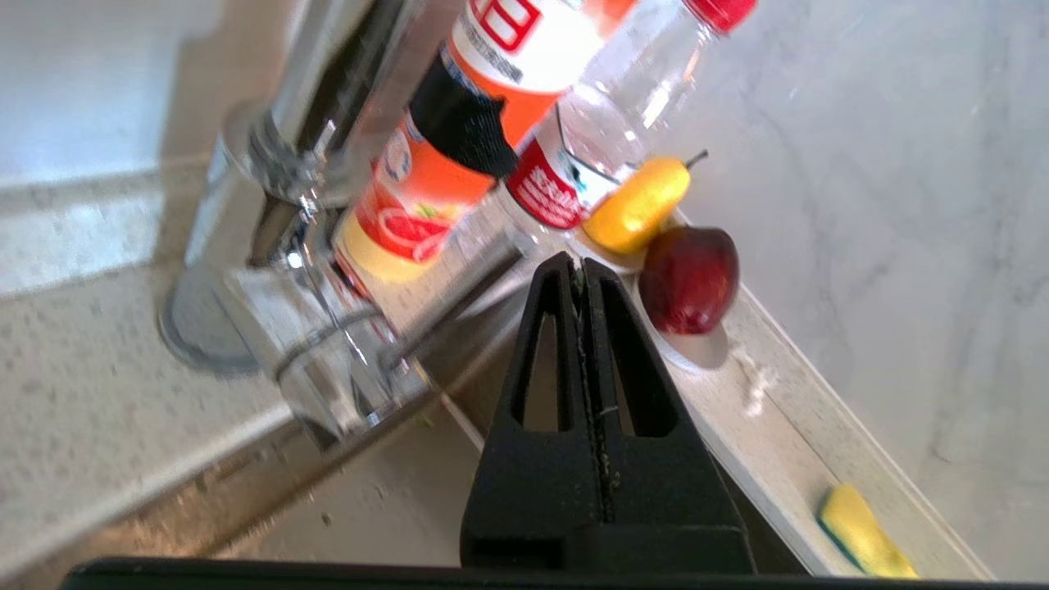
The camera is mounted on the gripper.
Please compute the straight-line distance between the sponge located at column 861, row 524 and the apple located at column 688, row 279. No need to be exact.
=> 9 inches.
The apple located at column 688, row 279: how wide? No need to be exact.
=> 3 inches.
